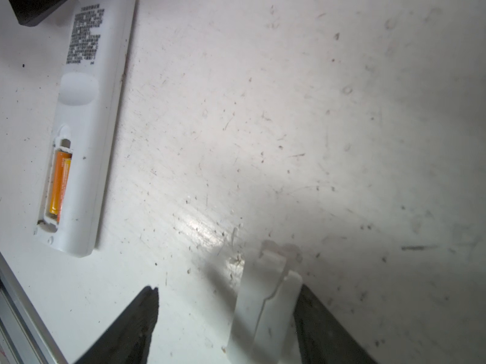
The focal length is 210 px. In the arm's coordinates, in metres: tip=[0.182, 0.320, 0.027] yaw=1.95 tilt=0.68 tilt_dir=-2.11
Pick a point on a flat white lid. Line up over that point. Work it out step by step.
Flat white lid: at (259, 299)
Where the gripper would land: (237, 280)
Gap right in the picture ≈ 0.012 m
Gap up in the picture ≈ -0.007 m
Picture right, in the arm's axes = (cos(yaw), sin(yaw)) = (cos(1.95), sin(1.95)) = (-0.370, 0.929)
Picture up, in the arm's axes = (-sin(yaw), cos(yaw)) = (-0.929, -0.370)
Move = gap right * picture right + gap up * picture up = 0.012 * (-0.370, 0.929) + (-0.007) * (-0.929, -0.370) = (0.002, 0.014) m
Goal = tip + move = (0.182, 0.320) + (0.002, 0.014) = (0.184, 0.334) m
Length of the move = sqrt(0.002^2 + 0.014^2) = 0.014 m
Lined up to begin with (within 0.02 m)? 0.014 < 0.02, so yes
